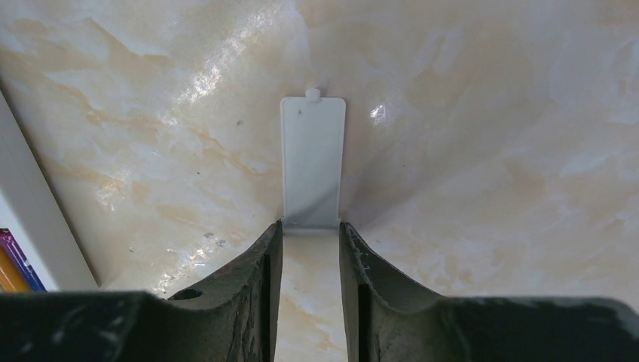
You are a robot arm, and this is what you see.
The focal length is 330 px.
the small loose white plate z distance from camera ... 13.1 cm
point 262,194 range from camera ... 14.1 cm
